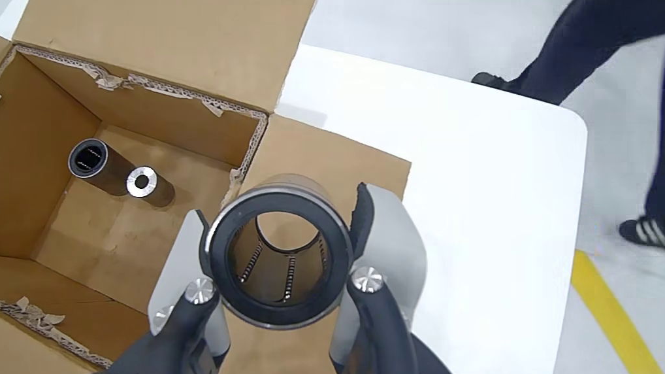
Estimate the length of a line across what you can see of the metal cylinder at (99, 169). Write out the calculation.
Real size ≈ 4.8 cm
Endpoints: (92, 184), (111, 148)
Size in the image = √((111 − 92)² + (184 − 148)²) = 41 px
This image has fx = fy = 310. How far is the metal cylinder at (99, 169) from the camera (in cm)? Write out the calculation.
Distance = focal length × real size / size in the image = 310 × 4.8 / 41 = 36.3 cm
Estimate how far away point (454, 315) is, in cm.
35.3
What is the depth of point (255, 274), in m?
0.116
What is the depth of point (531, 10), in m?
1.179
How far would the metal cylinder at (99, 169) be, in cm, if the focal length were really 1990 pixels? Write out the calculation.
Distance = focal length × real size / size in the image = 1990 × 4.8 / 41 = 233.0 cm
